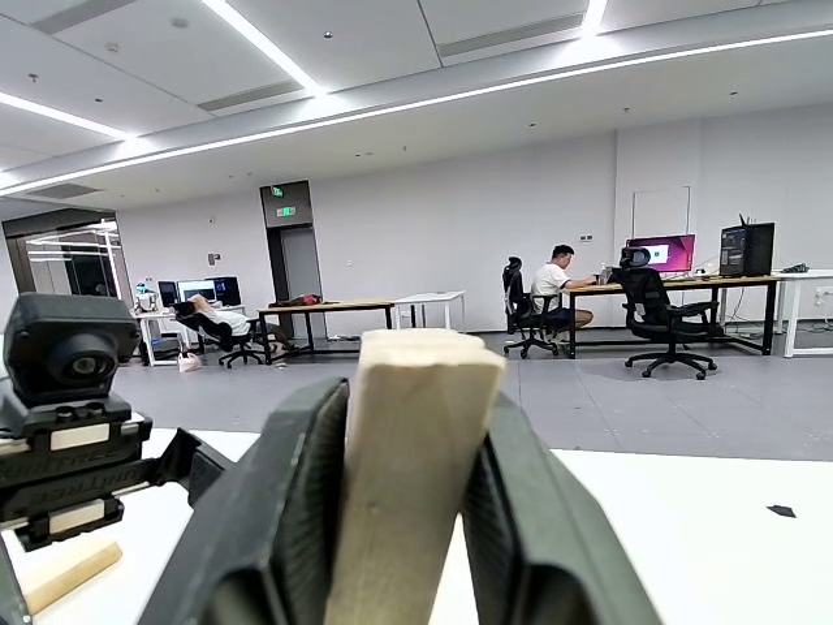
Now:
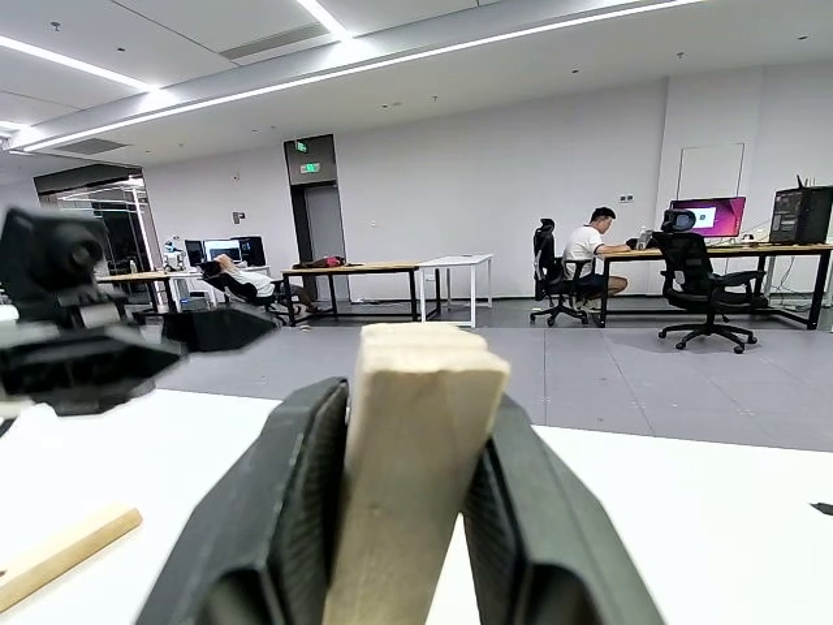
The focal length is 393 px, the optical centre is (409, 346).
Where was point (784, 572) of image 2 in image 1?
[745, 566]
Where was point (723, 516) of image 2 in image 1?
[687, 518]
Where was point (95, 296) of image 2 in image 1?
moved
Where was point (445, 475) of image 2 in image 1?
on the gripper
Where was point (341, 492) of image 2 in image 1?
on the gripper
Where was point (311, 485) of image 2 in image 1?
on the gripper
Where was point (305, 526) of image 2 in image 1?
on the gripper
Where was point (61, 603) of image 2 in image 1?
out of view
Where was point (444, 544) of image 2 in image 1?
on the gripper
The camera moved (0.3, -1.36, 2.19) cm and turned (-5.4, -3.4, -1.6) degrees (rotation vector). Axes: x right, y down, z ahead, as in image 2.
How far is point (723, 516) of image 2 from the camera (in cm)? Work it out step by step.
Match in image 1: (687, 518)
Lens distortion: small
With the camera's turn undone = (687, 518) rotated by (5.4, 3.4, 1.6) degrees = (708, 490)
Shift in y = 490 - 516 = -26 px
Pixels from centre = 490 - 346 = 144 px
Depth = (focal length * move down - pixels from centre * move ahead) / shift = (393 * (-1.36) - 144 * 2.19) / (-26) = (-534.48 - 315.36) / (-26) = -849.84 / (-26) = 32.7 cm
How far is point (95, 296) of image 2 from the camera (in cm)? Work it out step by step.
Match in image 1: it moved, so can't triangulate
Estimated depth ~ 20.6 cm
